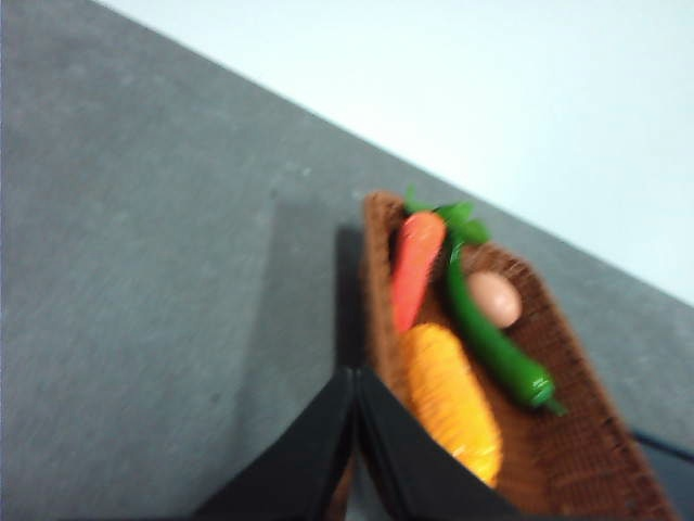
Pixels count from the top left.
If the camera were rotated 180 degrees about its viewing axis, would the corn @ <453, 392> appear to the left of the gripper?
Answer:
yes
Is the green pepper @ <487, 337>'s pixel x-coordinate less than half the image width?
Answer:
no
